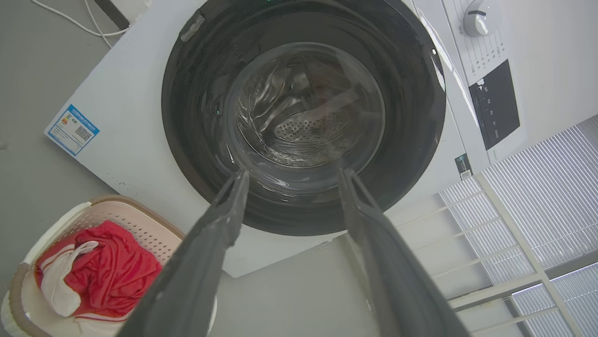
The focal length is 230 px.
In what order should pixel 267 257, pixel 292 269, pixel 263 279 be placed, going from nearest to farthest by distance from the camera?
pixel 267 257 → pixel 263 279 → pixel 292 269

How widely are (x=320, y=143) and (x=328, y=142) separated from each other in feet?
0.058

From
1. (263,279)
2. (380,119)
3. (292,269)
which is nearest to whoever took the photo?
(380,119)

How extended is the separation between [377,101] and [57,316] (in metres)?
0.665

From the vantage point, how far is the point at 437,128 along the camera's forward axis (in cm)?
39.1

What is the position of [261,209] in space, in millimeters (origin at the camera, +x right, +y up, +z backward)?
(-79, -106, -509)

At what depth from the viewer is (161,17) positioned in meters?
0.348

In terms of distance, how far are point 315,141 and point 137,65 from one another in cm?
36.2

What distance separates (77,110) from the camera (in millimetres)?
434

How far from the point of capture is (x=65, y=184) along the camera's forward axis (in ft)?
1.572

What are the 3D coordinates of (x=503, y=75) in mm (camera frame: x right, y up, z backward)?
(381, 160, -403)

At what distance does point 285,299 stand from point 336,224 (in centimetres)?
59.4

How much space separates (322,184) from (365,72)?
256 mm

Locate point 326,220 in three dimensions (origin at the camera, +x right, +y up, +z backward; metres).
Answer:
(0.065, -0.132, -0.518)

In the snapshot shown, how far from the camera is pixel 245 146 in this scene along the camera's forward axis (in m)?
0.513

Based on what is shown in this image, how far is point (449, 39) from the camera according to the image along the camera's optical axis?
14.32 inches

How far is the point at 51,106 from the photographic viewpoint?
533mm

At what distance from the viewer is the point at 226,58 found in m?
0.369

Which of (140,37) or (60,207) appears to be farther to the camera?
(60,207)

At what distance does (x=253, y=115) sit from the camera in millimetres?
481

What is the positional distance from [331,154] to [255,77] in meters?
0.228

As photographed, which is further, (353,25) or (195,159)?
(195,159)
